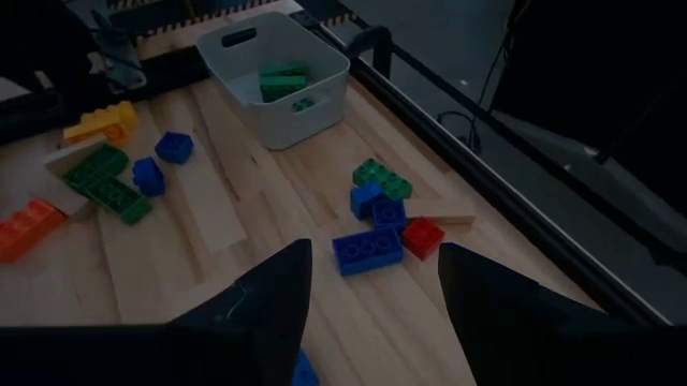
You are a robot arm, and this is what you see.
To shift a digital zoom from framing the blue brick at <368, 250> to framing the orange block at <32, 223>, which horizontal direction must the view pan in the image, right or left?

left

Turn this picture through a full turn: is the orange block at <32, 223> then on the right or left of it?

left

